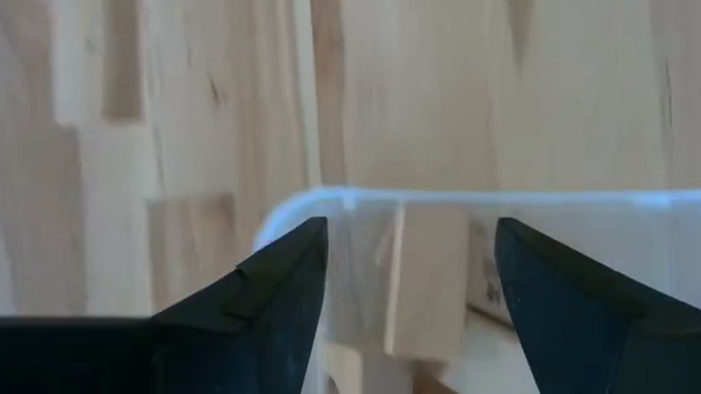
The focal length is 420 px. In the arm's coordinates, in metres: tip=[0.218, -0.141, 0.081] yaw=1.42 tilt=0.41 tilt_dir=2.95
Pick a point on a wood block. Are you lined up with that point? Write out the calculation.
Wood block: pixel (430, 252)
Going straight down, the gripper lands at: (404, 224)
Gap right in the picture ≈ 0.010 m
Gap up in the picture ≈ -0.011 m
Picture right, in the arm's axes = (cos(yaw), sin(yaw)) = (cos(1.42), sin(1.42)) = (0.150, 0.989)
Picture up, in the arm's axes = (-sin(yaw), cos(yaw)) = (-0.989, 0.150)
Move = gap right × picture right + gap up × picture up = 0.010 × (0.150, 0.989) + (-0.011) × (-0.989, 0.150) = (0.012, 0.008) m
New position = tip + move = (0.218, -0.141) + (0.012, 0.008) = (0.230, -0.133) m
Distance to move = √(0.012² + 0.008²) = 0.014 m
Lined up (within 0.02 m)? 0.014 < 0.02, so yes
